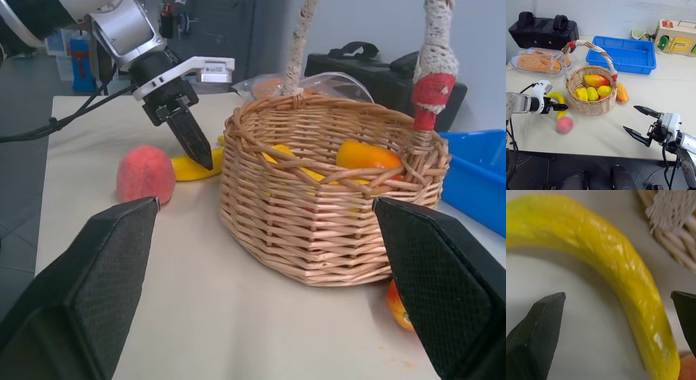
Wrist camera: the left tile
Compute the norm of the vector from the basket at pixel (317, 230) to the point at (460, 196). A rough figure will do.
0.27 m

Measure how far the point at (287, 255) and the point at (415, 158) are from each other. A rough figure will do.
0.12 m

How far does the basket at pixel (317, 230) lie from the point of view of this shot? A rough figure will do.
0.23 m

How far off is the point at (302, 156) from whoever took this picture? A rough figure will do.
0.40 m

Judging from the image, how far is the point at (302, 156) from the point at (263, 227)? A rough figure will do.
0.17 m

